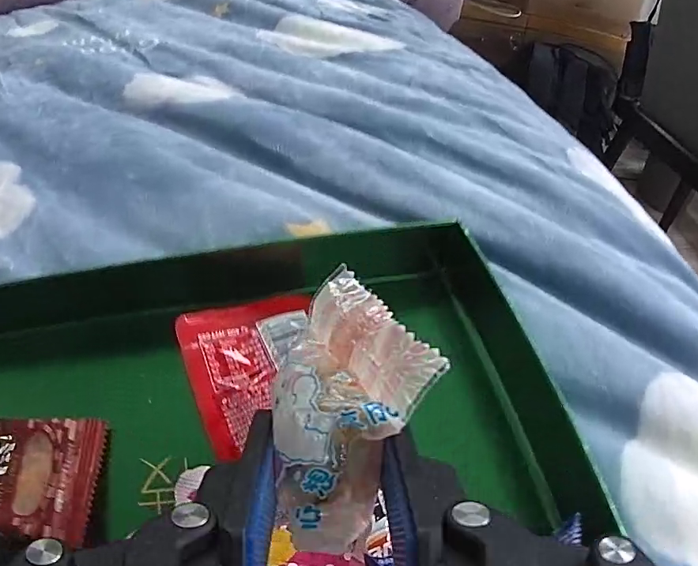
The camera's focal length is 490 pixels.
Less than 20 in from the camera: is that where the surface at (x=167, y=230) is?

Yes

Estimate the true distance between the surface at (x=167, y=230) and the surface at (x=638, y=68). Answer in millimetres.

It's about 1456 mm.

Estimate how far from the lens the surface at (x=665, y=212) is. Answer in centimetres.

Estimated at 120.4 cm.

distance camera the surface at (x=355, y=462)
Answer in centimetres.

Around 10.0 cm.

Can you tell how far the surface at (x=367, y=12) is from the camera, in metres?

Estimated at 0.677 m.

